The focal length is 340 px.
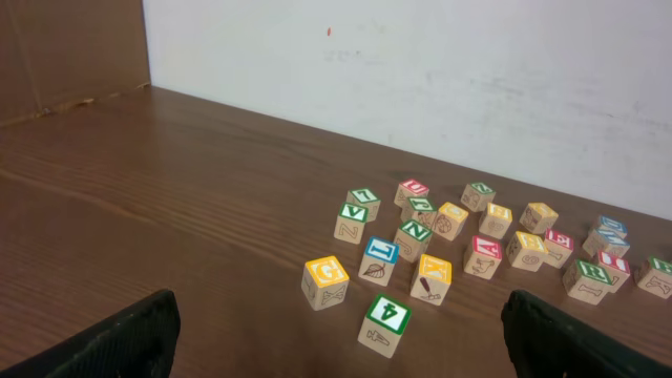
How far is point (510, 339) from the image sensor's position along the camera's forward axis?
92 millimetres

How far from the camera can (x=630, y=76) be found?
486 mm

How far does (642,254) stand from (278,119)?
0.60m

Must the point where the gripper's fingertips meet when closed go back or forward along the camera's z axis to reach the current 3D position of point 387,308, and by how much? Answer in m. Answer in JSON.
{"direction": "forward", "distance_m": 0.175}

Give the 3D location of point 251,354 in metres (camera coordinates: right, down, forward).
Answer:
(-0.064, 0.121, 0.250)

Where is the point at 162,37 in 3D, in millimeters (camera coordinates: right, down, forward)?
(-327, -283, 629)

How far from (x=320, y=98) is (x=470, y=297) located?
1.369 feet

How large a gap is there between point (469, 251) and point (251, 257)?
22.7 centimetres

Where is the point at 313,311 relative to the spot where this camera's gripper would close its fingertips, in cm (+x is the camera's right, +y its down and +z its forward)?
(-2.0, 7.0, 19.6)

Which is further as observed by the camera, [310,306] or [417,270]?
[417,270]

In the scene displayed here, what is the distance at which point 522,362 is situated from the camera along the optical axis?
86 millimetres

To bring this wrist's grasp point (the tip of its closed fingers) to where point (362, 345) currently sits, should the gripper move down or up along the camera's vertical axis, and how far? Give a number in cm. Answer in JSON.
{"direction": "down", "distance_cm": 9.1}

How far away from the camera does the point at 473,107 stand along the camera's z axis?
555mm

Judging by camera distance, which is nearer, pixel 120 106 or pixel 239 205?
pixel 239 205

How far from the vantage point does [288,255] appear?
1.124ft

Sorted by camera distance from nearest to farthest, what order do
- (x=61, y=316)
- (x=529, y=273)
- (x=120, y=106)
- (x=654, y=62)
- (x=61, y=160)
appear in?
(x=61, y=316), (x=529, y=273), (x=61, y=160), (x=654, y=62), (x=120, y=106)

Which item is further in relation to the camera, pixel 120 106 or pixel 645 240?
pixel 120 106

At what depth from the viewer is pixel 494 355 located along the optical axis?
0.28m

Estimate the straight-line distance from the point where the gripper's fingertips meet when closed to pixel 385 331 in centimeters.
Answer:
18.0

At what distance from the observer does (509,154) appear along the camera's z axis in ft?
1.89

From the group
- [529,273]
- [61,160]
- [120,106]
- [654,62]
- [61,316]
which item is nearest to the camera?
[61,316]

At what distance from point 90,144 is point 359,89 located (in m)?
0.41

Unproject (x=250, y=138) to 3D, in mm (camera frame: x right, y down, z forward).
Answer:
(-143, -84, 555)

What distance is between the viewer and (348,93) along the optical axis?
0.59 metres

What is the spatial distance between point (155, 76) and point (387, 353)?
0.67 m

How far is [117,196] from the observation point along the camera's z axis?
0.37 metres

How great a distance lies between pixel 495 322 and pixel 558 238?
6.16 inches
